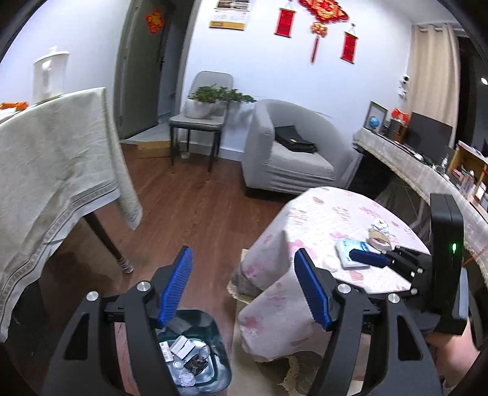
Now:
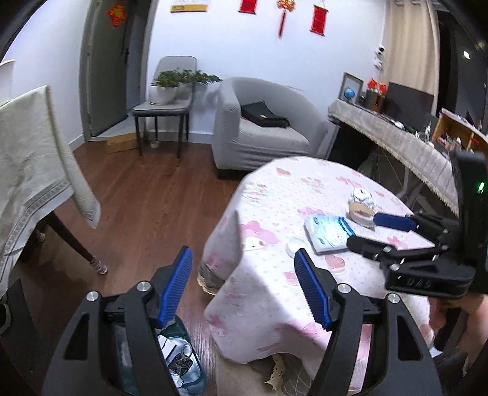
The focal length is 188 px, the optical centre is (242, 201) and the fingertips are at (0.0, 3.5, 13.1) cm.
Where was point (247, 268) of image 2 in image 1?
[294, 275]
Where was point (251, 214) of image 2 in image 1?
[296, 234]
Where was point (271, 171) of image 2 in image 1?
[309, 200]
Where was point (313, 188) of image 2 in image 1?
[341, 216]
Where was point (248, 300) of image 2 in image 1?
[290, 301]
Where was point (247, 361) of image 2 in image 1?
[276, 357]
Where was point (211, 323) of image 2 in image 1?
[244, 324]
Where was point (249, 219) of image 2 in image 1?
[295, 238]
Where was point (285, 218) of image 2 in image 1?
[321, 239]
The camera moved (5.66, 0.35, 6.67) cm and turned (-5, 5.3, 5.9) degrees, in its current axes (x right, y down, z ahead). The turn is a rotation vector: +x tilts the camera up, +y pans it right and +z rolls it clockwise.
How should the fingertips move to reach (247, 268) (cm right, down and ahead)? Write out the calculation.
Same point in image 1: (294, 275)
Lens distortion: too large to triangulate
Depth by eye ≈ 19.9 cm
Right of the camera ≈ 0.6 cm
Down from the camera ≈ 7.4 cm
Offset = (right, down, depth) − fingertips = (0.6, 7.4, 19.9) − (0.0, 3.5, 13.1) = (0.6, 3.9, 6.8) cm
Between the fingers? no
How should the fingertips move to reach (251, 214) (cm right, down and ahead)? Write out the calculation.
Same point in image 1: (296, 234)
Lens distortion: too large to triangulate
Depth by eye ≈ 25.8 cm
Right of the camera = (x − centre x) × depth ÷ focal length = (251 − 242) × 25.8 ÷ 188 = 1.2 cm
Down from the camera = (y − centre y) × depth ÷ focal length = (214 − 201) × 25.8 ÷ 188 = 1.8 cm
Offset = (right, down, depth) − fingertips = (1.2, 1.8, 25.8) − (0.0, 3.5, 13.1) = (1.2, -1.7, 12.7) cm
Between the fingers? no
